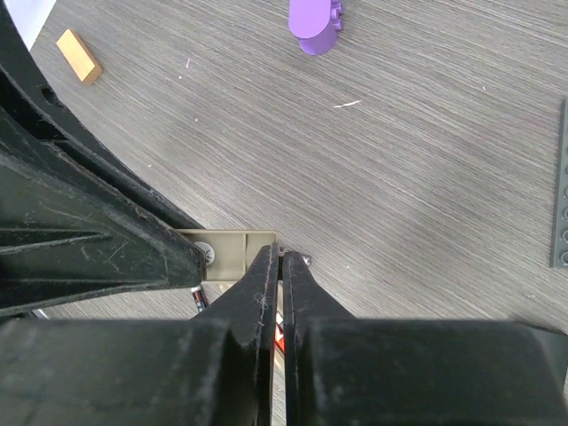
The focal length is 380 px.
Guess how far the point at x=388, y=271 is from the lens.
12.6 in
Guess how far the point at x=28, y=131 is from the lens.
5.0 in
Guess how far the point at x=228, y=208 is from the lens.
15.0 in
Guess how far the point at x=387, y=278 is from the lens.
12.6 in
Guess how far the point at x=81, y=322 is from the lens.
1.4 in
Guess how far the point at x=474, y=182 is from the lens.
12.0 in
